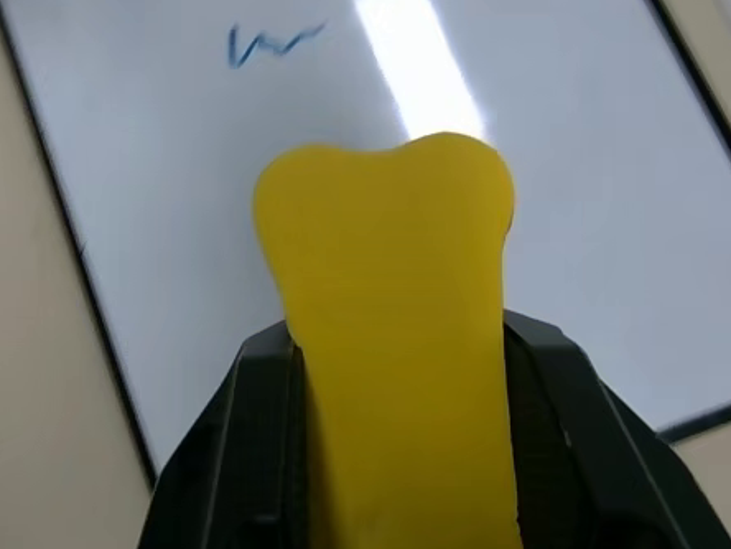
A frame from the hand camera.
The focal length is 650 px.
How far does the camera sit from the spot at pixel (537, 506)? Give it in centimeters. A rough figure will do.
7 cm
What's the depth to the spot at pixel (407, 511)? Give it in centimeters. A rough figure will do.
8 cm
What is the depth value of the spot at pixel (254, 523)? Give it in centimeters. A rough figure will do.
6 cm
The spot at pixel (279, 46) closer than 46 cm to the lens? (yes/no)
Yes
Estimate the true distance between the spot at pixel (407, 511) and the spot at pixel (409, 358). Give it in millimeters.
19 mm
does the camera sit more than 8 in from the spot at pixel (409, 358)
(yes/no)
No
